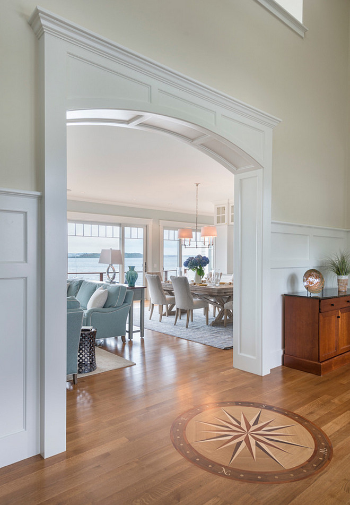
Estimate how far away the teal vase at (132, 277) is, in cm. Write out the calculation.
Opposite edges: (131, 265), (131, 287)
Physical size ≈ 33.9 cm
Size in pixels = 287 − 265 = 22 px
Focal length ≈ 350 px
Depth = focal length × physical size / size in pixels = 350 × 33.9 / 22 = 539.3 cm
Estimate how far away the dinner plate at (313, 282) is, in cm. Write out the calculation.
Opposite edges: (313, 268), (313, 293)
Physical size ≈ 28.6 cm
Size in pixels = 293 − 268 = 25 px
Depth = focal length × physical size / size in pixels = 350 × 28.6 / 25 = 400.4 cm
